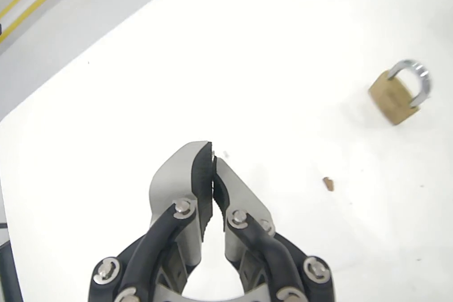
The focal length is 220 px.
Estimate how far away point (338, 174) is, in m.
0.208
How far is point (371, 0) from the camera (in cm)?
23.2
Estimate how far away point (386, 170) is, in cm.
19.8
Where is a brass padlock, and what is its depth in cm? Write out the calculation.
Position in the image: (392, 97)
Opposite edges: (389, 70), (418, 110)
Size in the image = √((418 − 389)² + (110 − 70)²) = 49 px
Actual size ≈ 4.2 cm
Distance from the camera = focal length × actual size ÷ size in the image = 220 × 4.2 ÷ 49 = 18.9 cm
